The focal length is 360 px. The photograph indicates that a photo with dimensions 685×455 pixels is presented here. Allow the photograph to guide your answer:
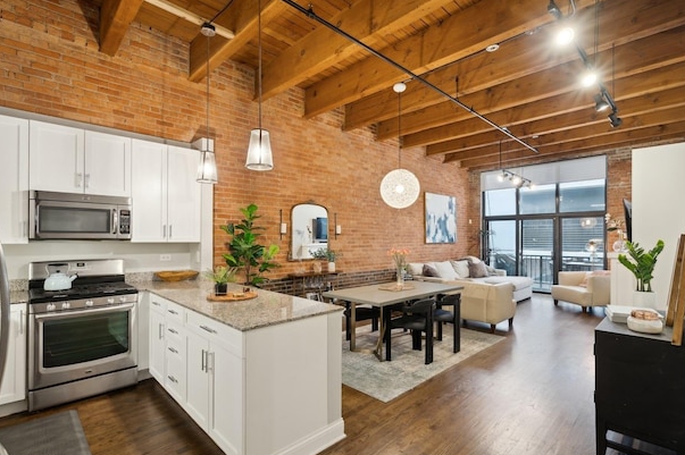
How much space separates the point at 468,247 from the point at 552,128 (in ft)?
13.4

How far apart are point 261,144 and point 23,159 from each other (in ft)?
6.88

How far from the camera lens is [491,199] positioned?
9504mm

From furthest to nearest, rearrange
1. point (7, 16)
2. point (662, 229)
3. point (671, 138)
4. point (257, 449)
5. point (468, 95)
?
point (671, 138), point (468, 95), point (662, 229), point (7, 16), point (257, 449)

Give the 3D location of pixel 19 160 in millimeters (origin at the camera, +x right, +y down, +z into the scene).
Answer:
(-2687, -557, 3009)

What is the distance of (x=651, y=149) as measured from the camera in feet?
13.8

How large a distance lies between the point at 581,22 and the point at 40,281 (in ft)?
18.3

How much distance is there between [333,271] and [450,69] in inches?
125

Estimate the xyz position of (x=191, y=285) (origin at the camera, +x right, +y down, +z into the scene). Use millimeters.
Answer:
(-1551, 595, 3692)

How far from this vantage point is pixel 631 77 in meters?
4.50

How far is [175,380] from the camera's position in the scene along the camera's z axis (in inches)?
113

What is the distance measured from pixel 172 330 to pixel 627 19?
481cm

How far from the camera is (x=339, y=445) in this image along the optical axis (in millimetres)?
2492

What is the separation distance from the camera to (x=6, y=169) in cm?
296

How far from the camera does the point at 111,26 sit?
127 inches

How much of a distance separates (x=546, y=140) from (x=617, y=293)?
369 centimetres

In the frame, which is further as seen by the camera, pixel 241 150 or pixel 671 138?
pixel 671 138

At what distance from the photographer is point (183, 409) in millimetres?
2809

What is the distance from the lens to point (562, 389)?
3.36 m

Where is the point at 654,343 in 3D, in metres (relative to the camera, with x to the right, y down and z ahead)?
(1.83, 0.68, 2.11)

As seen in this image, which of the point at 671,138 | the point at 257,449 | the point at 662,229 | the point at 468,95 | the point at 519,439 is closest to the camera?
the point at 257,449

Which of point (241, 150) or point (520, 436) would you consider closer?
point (520, 436)

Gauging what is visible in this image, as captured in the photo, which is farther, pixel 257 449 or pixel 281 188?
pixel 281 188
